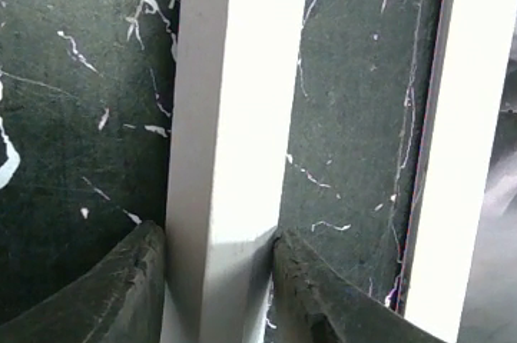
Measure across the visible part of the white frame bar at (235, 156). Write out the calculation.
Actual span ≈ 2.5 cm
Edges: (171, 151), (283, 161)
Span in the image = √((283 - 171)² + (161 - 151)²) = 112 px
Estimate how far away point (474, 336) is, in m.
0.213
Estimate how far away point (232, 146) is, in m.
0.131
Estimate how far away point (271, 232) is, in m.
0.143
